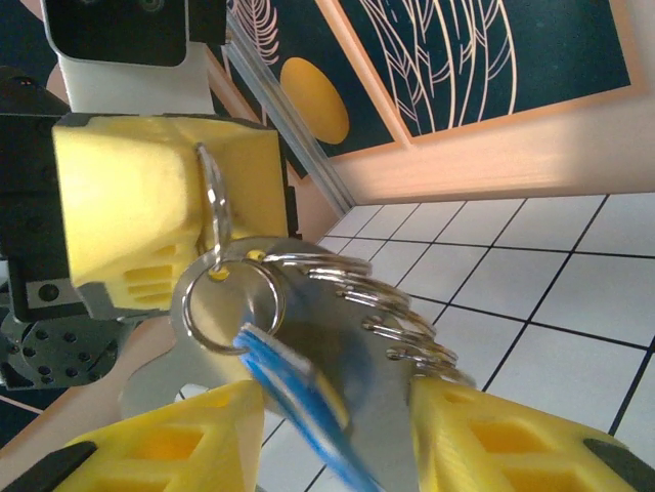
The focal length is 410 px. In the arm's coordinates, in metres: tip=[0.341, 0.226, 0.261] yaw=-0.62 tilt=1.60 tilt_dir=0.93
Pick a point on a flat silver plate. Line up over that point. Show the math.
Flat silver plate: at (353, 354)
Going straight down, the gripper lands at: (336, 399)
Error right in the picture ~ 0.012 m
Error up in the picture ~ -0.004 m
Picture right, in the arm's axes = (cos(yaw), sin(yaw)) = (cos(-0.62), sin(-0.62)) = (0.814, -0.581)
Picture up, in the arm's axes = (-sin(yaw), cos(yaw)) = (0.581, 0.814)
Move = error right * picture right + error up * picture up = 0.012 * (0.814, -0.581) + (-0.004) * (0.581, 0.814) = (0.007, -0.010) m
Goal = tip + move = (0.341, 0.226) + (0.007, -0.010) = (0.348, 0.216) m
Distance to move = sqrt(0.007**2 + (-0.010)**2) = 0.012 m
Already lined up (within 0.02 m)? 0.012 < 0.02, so yes
